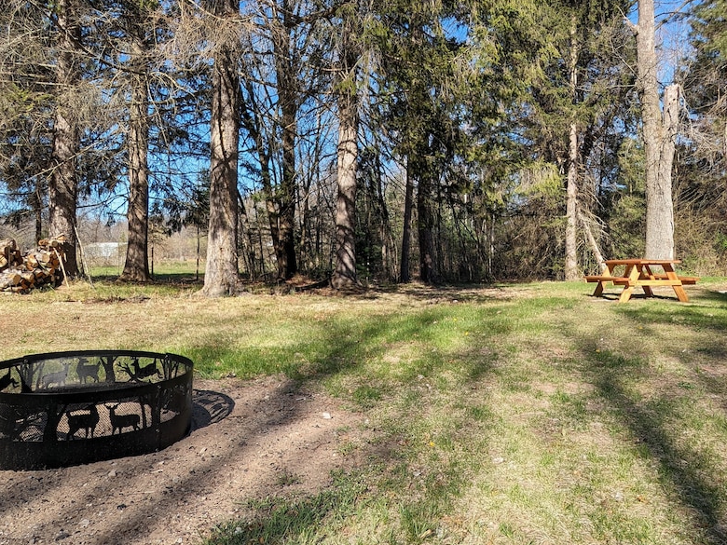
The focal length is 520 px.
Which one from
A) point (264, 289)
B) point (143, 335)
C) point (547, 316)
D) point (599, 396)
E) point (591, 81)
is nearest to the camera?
point (599, 396)

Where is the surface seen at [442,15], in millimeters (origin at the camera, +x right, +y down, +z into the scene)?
(1321, -4318, 8306)

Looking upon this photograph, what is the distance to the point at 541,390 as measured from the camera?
432 cm

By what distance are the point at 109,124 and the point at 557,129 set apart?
38.5 ft

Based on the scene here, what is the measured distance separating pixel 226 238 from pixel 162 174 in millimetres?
6552

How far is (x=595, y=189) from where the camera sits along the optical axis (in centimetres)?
1718

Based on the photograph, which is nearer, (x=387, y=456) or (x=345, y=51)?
(x=387, y=456)

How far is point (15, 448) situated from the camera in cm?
314

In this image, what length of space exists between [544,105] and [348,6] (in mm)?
9867

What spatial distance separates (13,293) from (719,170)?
20.0 m

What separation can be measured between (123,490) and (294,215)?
1220 cm

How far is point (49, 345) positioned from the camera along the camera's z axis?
604 centimetres

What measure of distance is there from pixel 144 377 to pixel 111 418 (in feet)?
3.90

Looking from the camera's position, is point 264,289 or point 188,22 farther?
point 264,289

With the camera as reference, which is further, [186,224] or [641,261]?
[186,224]

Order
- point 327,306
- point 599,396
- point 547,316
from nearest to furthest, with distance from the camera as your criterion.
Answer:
point 599,396 < point 547,316 < point 327,306

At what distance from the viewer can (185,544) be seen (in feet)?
8.06

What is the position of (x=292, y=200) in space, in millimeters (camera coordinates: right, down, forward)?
(-1761, -1862, 13487)

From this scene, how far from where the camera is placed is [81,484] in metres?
3.03

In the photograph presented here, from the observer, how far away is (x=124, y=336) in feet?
21.3

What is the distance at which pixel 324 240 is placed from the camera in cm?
1694

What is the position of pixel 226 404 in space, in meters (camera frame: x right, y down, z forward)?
(-1.02, 0.99, 4.30)

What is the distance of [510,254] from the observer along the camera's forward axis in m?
18.7
